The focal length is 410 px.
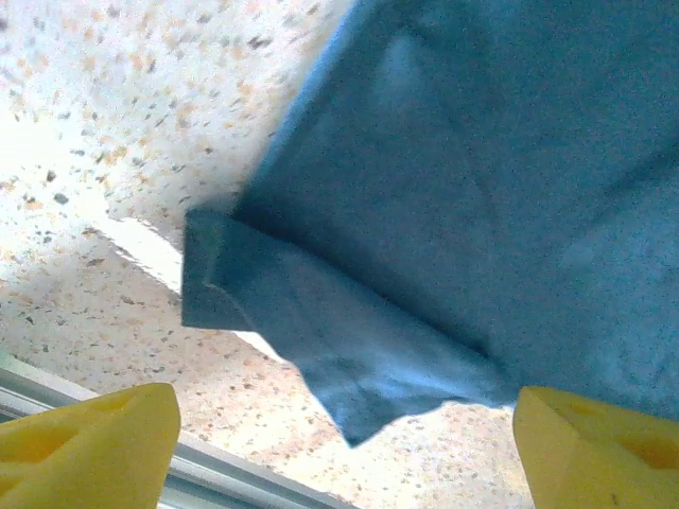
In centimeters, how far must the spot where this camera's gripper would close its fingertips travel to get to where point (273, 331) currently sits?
7.6

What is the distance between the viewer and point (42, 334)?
0.143 m

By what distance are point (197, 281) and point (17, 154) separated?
0.211 ft

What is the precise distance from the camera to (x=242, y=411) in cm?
19.0

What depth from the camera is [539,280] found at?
0.211 m

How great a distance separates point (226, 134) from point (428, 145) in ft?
0.237

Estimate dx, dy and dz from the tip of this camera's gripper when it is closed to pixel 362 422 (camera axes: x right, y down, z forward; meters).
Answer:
(0.011, 0.055, 0.125)

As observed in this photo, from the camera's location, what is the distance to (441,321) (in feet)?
0.650

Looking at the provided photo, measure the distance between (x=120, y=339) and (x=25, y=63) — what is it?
94mm

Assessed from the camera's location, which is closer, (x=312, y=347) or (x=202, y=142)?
(x=202, y=142)

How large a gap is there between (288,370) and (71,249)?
100 millimetres

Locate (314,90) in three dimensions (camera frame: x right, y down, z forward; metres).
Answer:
(-0.008, -0.050, 0.127)

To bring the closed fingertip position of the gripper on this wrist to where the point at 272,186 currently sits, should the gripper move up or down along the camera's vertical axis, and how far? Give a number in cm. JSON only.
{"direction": "up", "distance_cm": 5.7}

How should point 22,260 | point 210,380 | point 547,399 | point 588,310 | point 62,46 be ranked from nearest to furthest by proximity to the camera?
point 547,399
point 62,46
point 22,260
point 210,380
point 588,310

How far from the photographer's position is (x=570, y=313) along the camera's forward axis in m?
0.232

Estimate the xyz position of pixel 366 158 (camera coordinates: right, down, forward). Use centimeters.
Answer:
(1.0, -3.4, 14.6)

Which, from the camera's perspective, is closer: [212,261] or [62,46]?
[62,46]

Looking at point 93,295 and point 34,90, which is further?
point 93,295

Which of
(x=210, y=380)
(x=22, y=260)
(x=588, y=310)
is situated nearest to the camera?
(x=22, y=260)

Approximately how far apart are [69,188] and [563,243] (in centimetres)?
21.0

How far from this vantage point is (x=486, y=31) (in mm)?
139

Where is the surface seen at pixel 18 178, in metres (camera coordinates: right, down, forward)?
(-0.093, -0.022, 0.118)

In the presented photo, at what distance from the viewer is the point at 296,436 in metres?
0.210

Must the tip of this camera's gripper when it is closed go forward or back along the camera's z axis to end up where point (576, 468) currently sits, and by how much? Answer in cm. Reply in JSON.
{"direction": "back", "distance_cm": 2.3}

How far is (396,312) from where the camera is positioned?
17.8 cm

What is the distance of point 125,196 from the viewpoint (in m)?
0.130

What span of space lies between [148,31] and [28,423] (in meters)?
0.099
